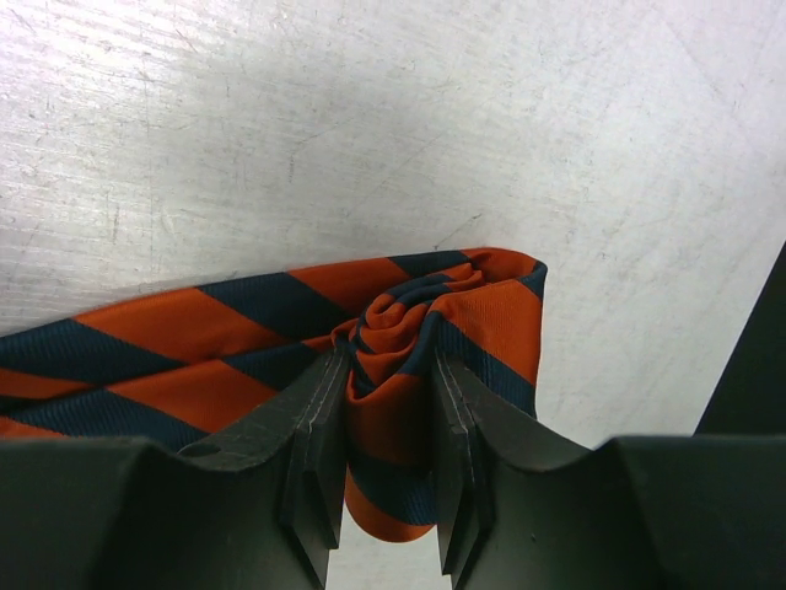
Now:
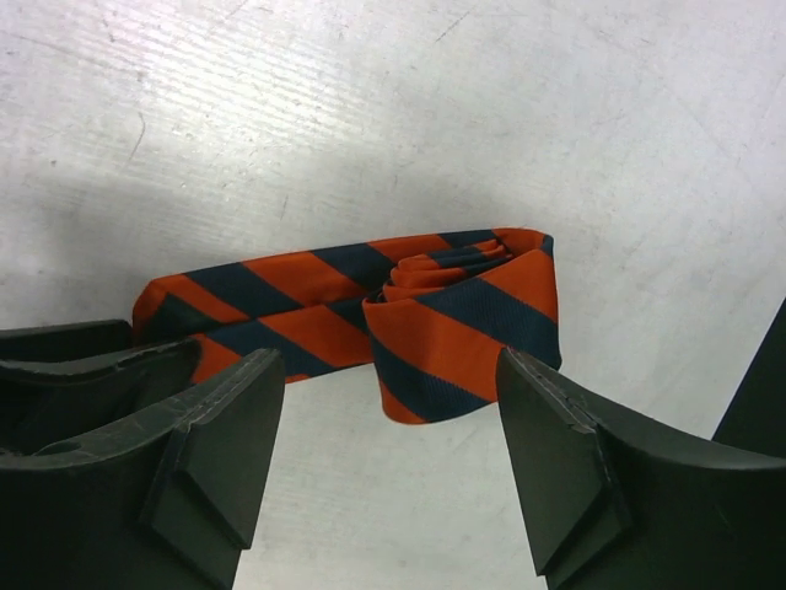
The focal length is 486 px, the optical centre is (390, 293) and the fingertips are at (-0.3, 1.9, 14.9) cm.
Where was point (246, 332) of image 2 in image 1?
[85, 407]
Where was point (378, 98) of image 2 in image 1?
[248, 35]
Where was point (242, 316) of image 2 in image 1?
[79, 386]
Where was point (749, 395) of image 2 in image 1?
[734, 380]
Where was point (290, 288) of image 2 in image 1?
[165, 343]
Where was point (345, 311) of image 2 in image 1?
[253, 366]
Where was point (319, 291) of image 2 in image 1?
[215, 343]
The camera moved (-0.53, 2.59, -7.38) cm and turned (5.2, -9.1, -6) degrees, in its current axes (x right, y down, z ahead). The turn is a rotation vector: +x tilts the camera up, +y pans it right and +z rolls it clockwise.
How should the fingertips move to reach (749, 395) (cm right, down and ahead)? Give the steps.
In image 1: (734, 380)
Lens distortion: small
With the camera's turn undone = (734, 380) rotated by (-5.2, 9.1, 6) degrees = (861, 489)
Disparity in x = 861 - 749 = 112 px
Pixels from centre = 861 - 390 = 471 px
Depth = (focal length · move right - pixels from centre · move ahead) / disparity = (486 · (-0.53) - 471 · (-7.38)) / 112 = (-257.58 - (-3475.98)) / 112 = 3218.4 / 112 = 28.7 cm
Right of the camera ≈ 21.6 cm
Down from the camera ≈ 6.1 cm
Offset = (right, down, depth) - fingertips = (21.6, 6.1, 28.7) - (-0.3, 1.9, 14.9) = (21.9, 4.2, 13.8) cm
Would closing now pinch that exact spot? no
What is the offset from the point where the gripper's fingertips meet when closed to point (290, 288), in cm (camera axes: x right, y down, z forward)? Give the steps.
In image 1: (165, 343)
Lens distortion: small
With the camera's turn undone = (165, 343) rotated by (-5.2, 9.1, 6) degrees = (245, 365)
Disparity in y = 365 - 288 = 77 px
Pixels from centre = 365 - 293 = 72 px
Depth = (focal length · move down - pixels from centre · move ahead) / disparity = (486 · 2.59 - 72 · (-7.38)) / 77 = (1258.74 - (-531.36)) / 77 = 1790.1 / 77 = 23.2 cm
Right of the camera = (x - centre x) · depth / focal length = (290 - 390) · 23.2 / 486 = -4.8 cm
Down from the camera = (y - centre y) · depth / focal length = (288 - 293) · 23.2 / 486 = -0.2 cm
Offset = (right, down, depth) - fingertips = (-4.8, -0.2, 23.2) - (-0.3, 1.9, 14.9) = (-4.5, -2.1, 8.3) cm
Would closing now pinch that exact spot? no
